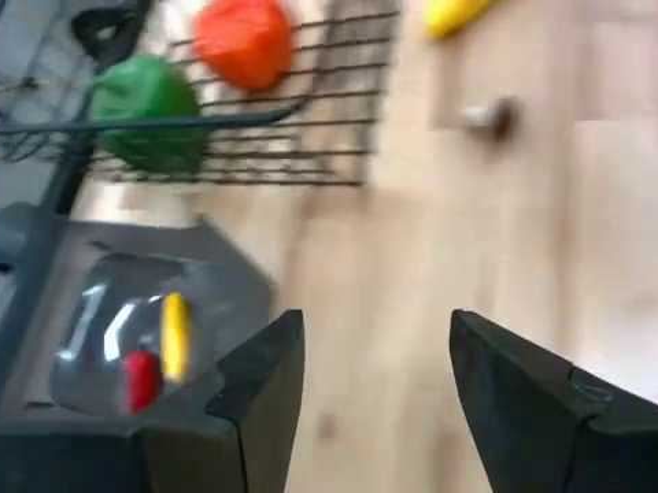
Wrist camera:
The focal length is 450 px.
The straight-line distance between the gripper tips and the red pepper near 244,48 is 27.9 cm.
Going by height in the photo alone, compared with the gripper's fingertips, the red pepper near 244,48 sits higher.
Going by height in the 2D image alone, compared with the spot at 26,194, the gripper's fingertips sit lower.
